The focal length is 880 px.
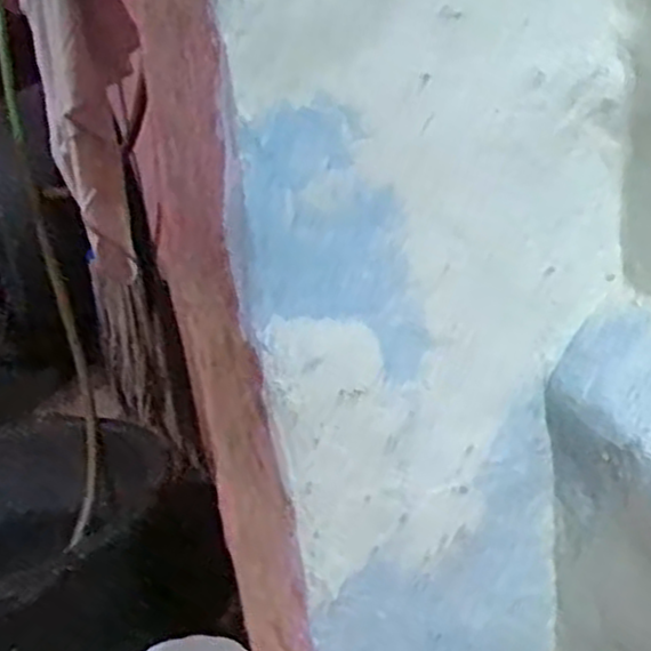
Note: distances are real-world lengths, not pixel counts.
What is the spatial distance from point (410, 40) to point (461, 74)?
35 mm

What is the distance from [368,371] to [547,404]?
0.132 m

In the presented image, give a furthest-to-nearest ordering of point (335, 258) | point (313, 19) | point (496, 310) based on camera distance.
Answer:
point (496, 310)
point (335, 258)
point (313, 19)

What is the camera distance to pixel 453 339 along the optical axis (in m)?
0.489

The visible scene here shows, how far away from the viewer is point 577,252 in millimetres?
505

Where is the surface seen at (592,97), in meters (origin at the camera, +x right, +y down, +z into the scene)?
(0.148, -0.127, 0.474)

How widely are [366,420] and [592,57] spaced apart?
23.3cm

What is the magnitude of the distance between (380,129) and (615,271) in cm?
18.3

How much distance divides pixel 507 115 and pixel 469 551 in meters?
0.261

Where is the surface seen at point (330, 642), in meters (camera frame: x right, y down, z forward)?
(0.004, 0.187, 0.522)

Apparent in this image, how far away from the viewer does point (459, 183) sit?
45.9 cm

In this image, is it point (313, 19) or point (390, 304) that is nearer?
point (313, 19)

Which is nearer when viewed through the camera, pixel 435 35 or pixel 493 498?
pixel 435 35

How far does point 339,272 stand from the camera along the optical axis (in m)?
0.446

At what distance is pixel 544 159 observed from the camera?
47.5 cm

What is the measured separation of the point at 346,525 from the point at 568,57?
284mm

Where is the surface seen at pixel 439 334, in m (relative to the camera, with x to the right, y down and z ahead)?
(0.064, 0.005, 0.485)

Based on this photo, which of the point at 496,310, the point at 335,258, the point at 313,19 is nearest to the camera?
the point at 313,19

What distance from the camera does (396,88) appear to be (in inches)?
16.78

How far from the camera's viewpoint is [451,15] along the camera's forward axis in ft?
1.404

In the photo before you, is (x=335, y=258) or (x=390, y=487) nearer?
(x=335, y=258)

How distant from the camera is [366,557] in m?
0.504

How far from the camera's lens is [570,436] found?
51.5cm
